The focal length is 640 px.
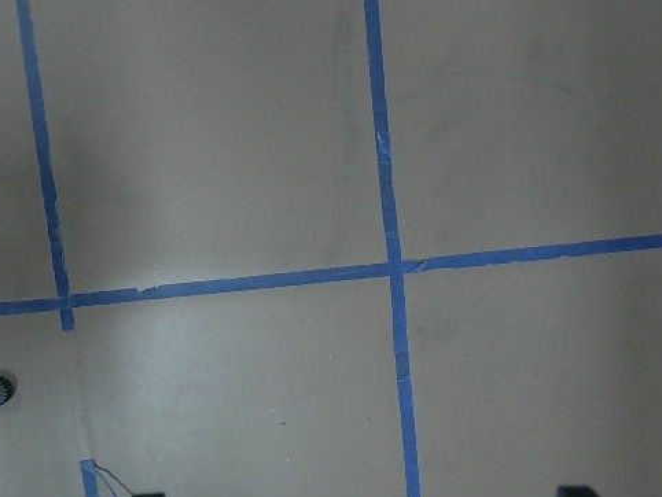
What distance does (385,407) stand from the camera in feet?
1.569

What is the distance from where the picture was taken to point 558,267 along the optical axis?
471 mm

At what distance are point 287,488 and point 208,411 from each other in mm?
86

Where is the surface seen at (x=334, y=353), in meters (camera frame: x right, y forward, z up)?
(0.003, 0.474, -0.078)

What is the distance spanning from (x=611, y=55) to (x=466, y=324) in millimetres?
214

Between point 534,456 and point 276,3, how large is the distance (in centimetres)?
38.2

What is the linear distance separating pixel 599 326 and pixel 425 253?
5.52 inches

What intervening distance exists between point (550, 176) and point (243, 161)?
0.219m

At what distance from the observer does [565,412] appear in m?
0.481

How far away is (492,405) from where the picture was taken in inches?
18.88

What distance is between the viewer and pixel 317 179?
0.462m

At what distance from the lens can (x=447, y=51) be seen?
456 millimetres

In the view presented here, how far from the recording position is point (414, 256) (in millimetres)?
468

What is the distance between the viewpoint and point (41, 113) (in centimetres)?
45.4

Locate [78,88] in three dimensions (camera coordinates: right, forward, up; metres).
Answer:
(-0.179, 0.453, 0.114)

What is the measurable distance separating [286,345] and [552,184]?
225mm

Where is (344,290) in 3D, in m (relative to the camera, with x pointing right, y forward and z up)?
(0.010, 0.470, -0.031)

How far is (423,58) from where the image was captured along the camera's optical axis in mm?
456
